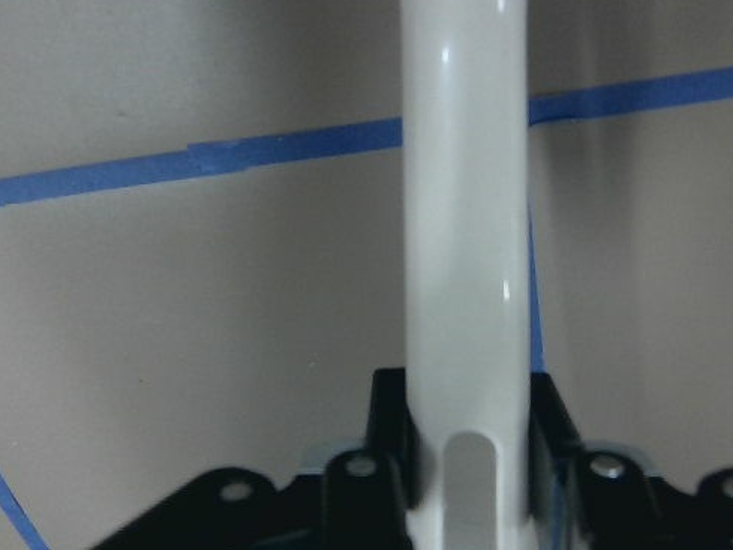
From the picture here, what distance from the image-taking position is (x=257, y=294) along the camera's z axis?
0.26 meters

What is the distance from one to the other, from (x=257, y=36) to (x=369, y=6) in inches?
1.36

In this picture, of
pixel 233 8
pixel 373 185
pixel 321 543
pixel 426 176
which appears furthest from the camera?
pixel 373 185

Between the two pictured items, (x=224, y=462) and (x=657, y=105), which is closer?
(x=657, y=105)

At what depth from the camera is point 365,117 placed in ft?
0.71

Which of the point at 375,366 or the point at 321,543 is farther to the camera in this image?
the point at 375,366

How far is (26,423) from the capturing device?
303mm

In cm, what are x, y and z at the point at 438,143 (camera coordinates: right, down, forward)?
(1.3, -2.4, 12.7)

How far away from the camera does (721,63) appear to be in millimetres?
197

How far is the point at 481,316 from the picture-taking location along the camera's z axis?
0.13m

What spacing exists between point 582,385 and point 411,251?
160 millimetres

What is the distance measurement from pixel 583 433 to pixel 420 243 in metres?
0.18

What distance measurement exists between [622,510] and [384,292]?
6.26 inches

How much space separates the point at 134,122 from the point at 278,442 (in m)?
0.14

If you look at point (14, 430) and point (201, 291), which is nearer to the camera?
point (201, 291)

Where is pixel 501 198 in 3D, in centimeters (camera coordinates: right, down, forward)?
(2.5, -1.4, 12.8)

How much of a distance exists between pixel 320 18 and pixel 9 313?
0.539 ft

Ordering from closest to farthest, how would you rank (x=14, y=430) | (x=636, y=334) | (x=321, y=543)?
(x=321, y=543), (x=636, y=334), (x=14, y=430)

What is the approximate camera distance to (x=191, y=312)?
0.27 metres

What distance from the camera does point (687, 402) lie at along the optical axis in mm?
269

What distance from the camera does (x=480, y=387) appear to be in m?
0.13

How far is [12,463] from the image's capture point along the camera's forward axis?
0.32 m

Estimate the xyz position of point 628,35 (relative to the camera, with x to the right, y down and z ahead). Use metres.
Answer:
(0.076, -0.069, 0.196)
